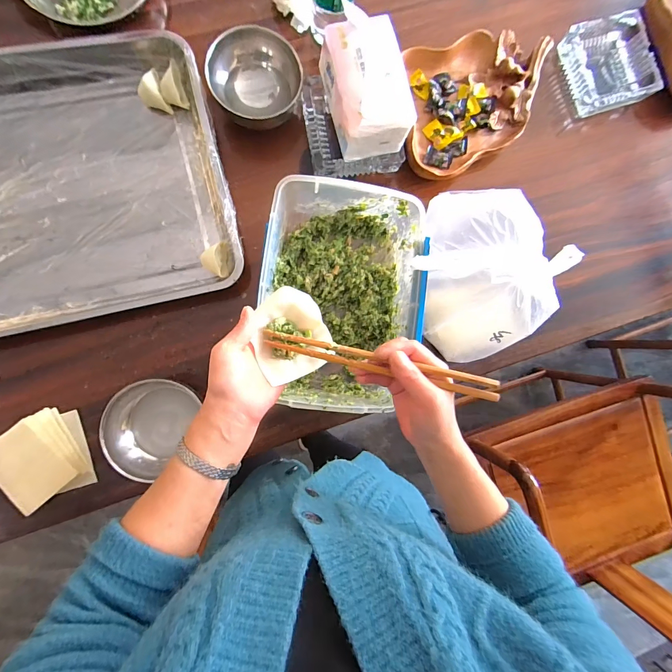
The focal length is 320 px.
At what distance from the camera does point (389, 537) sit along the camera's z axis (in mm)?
251

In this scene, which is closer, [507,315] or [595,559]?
[507,315]

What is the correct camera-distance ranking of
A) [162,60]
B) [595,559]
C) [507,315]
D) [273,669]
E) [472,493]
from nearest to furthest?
1. [273,669]
2. [472,493]
3. [507,315]
4. [162,60]
5. [595,559]

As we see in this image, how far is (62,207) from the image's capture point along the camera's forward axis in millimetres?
492

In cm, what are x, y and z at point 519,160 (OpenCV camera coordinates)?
(33.9, -32.4, 59.7)

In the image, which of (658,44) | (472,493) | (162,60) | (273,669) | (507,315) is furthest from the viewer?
(658,44)

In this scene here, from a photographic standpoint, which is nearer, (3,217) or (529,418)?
(3,217)

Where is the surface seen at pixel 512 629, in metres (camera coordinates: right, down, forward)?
(0.105, 0.175, 0.193)

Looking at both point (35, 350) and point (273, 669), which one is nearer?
point (273, 669)

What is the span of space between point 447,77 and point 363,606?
72.2 cm

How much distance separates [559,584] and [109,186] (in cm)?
75.0

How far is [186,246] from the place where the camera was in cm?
51.1

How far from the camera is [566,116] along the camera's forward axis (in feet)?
2.057

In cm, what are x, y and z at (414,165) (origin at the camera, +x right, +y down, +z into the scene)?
(12.9, -27.9, 53.0)

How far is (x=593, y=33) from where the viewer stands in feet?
1.967

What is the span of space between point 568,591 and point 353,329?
379 mm

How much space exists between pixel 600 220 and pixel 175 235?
78.3cm

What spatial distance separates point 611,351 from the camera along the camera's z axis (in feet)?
4.294

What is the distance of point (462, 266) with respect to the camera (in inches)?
17.06

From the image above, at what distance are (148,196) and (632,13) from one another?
912 mm

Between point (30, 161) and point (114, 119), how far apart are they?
137 mm

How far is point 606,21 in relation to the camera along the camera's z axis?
0.578 meters

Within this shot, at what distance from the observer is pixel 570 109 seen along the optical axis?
61.8 cm
